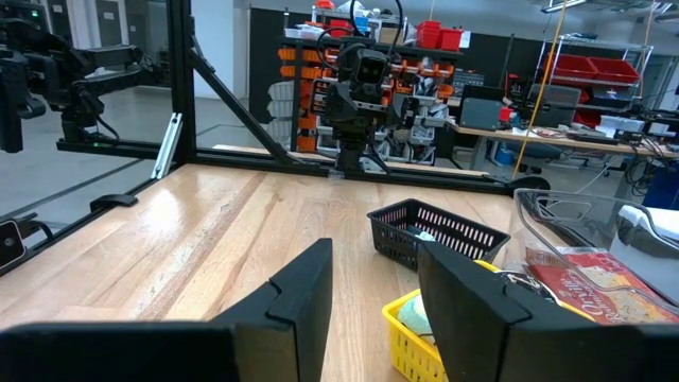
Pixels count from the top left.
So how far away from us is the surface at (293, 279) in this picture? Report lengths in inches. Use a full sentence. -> The distance from the camera to the surface at (293, 279) is 3.0 in.
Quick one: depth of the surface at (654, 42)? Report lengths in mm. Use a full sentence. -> The camera is separated from the surface at (654, 42) by 4218 mm.
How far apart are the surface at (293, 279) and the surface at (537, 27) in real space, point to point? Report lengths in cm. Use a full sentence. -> The vector from the surface at (293, 279) to the surface at (537, 27) has a length of 511.8 cm.
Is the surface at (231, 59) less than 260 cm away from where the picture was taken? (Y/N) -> N
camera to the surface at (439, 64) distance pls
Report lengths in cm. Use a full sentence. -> The surface at (439, 64) is at a depth of 223.3 cm.
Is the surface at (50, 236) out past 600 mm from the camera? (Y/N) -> N
